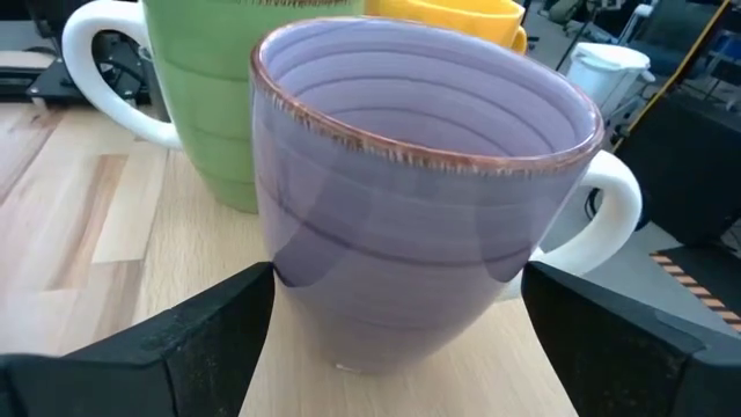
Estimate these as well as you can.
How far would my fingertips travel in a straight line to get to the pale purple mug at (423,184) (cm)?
~4.9 centimeters
